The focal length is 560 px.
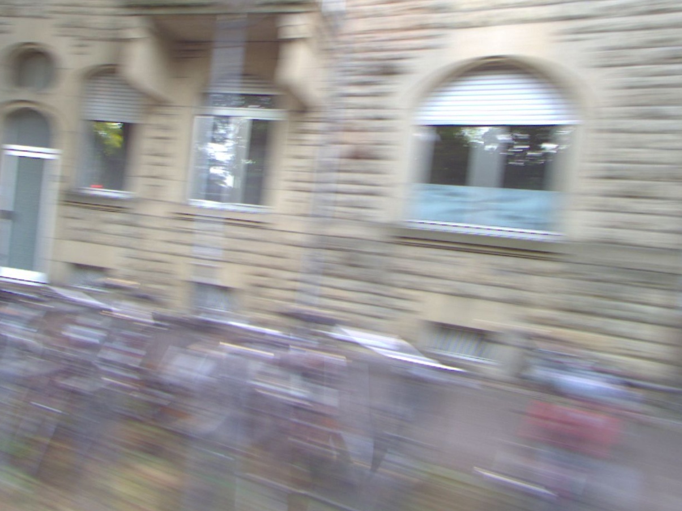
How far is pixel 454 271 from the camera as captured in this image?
6.88 m

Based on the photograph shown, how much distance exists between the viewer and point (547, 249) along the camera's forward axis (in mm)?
6447

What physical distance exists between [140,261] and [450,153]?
17.5ft

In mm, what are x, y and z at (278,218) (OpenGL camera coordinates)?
(-909, 514, -7994)

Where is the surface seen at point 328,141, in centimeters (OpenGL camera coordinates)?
(-17, 150, -770)

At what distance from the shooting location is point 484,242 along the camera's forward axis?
264 inches

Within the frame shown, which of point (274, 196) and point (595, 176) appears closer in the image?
point (595, 176)

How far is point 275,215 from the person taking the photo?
8.01 m

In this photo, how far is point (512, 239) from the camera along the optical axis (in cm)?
657

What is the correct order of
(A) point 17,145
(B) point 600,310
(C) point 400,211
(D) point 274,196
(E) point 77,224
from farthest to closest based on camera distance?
(A) point 17,145 → (E) point 77,224 → (D) point 274,196 → (C) point 400,211 → (B) point 600,310

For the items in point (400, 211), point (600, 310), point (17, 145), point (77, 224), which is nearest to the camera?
point (600, 310)

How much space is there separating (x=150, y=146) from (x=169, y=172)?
1.68 ft

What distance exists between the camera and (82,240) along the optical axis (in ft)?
28.6

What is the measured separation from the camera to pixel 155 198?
27.8 ft

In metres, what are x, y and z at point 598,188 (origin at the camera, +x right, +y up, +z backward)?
(2.79, 0.70, -6.38)

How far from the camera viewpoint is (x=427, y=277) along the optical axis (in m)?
7.04

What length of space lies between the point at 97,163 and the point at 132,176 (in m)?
1.49

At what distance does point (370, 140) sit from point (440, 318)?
2412 mm

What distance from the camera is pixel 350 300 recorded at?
740 centimetres

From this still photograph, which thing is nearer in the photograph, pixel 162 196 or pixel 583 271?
pixel 583 271

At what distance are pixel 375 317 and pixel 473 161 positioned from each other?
4748 mm

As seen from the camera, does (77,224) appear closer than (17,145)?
Yes

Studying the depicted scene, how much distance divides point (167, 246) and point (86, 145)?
2.42m
